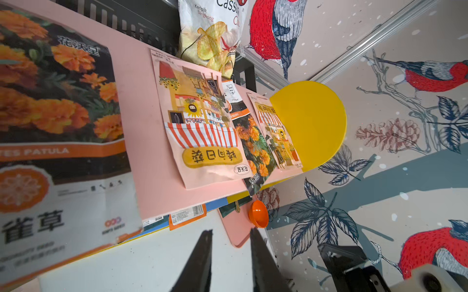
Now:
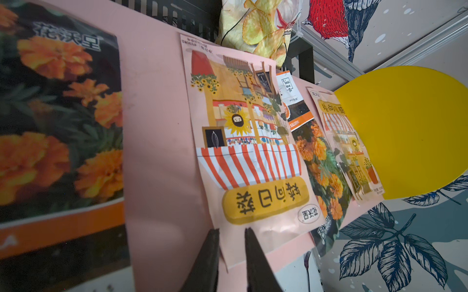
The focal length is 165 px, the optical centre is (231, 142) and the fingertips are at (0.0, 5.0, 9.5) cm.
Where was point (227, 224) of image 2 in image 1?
[185, 167]
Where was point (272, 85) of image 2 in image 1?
[219, 89]
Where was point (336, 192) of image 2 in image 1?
[265, 161]
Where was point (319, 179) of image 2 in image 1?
[252, 151]
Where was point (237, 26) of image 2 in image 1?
[193, 45]
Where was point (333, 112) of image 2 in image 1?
[266, 111]
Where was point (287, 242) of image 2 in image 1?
[225, 181]
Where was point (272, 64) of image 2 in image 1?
[218, 74]
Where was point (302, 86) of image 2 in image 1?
[243, 92]
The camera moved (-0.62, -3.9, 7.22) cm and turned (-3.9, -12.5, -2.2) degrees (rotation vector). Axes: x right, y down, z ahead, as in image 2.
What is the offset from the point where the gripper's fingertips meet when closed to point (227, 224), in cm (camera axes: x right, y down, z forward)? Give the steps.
Match in image 1: (185, 167)
Lens distortion: small
Without the rotation = (185, 167) rotated by (3.9, 12.5, 2.2) degrees = (222, 154)
Parallax in y = 154 − 224 = -70 px
Pixels from centre = 154 − 142 = 12 px
Depth = (focal length × move down − pixels from centre × move ahead) ÷ parallax = (165 × (-3.9) − 12 × 7.22) ÷ (-70) = (-643.5 − 86.64) ÷ (-70) = -730.14 ÷ (-70) = 10.4 cm
Right of the camera ≈ -0.2 cm
Down from the camera ≈ 4.9 cm
From the fingertips = (right, down, depth) − fingertips = (-0.2, 4.9, 10.4) − (0.0, 5.0, 9.5) = (-0.2, -0.1, 0.9) cm
Between the fingers? maybe
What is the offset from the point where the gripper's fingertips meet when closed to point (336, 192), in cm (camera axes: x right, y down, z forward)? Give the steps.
Match in image 1: (265, 161)
Lens distortion: small
Without the rotation = (265, 161) rotated by (3.9, 12.5, 2.2) degrees = (304, 153)
Parallax in y = 153 − 192 = -39 px
Pixels from centre = 153 − 142 = 11 px
Depth = (focal length × move down − pixels from centre × move ahead) ÷ parallax = (165 × (-3.9) − 11 × 7.22) ÷ (-39) = (-643.5 − 79.42) ÷ (-39) = -722.92 ÷ (-39) = 18.5 cm
Right of the camera ≈ 11.9 cm
Down from the camera ≈ 5.3 cm
From the fingertips = (right, down, depth) − fingertips = (11.9, 5.3, 18.5) − (0.0, 5.0, 9.5) = (11.9, 0.3, 9.0) cm
Between the fingers? no
